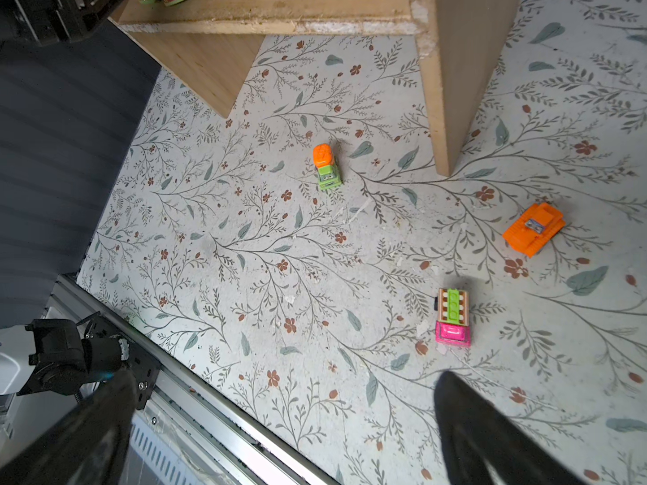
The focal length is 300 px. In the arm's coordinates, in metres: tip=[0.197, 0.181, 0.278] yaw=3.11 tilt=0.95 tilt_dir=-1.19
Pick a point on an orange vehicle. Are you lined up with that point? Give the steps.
Orange vehicle: pixel (541, 223)
Going straight down, the gripper lands at: (409, 355)
Gap right in the picture ≈ 0.129 m
Gap up in the picture ≈ 0.102 m
Picture right, in the arm's axes = (cos(yaw), sin(yaw)) = (cos(3.11), sin(3.11)) = (-1.000, 0.032)
Picture up, in the arm's axes = (-sin(yaw), cos(yaw)) = (-0.032, -1.000)
Move = gap right · picture right + gap up · picture up = 0.129 · (-1.000, 0.032) + 0.102 · (-0.032, -1.000) = (-0.132, -0.098) m
Target = tip + move = (0.197, 0.181) + (-0.132, -0.098) = (0.065, 0.083) m
Distance to move = √((-0.132)² + (-0.098)²) = 0.164 m
Lined up (within 0.02 m)? 0.164 ≥ 0.02, so no
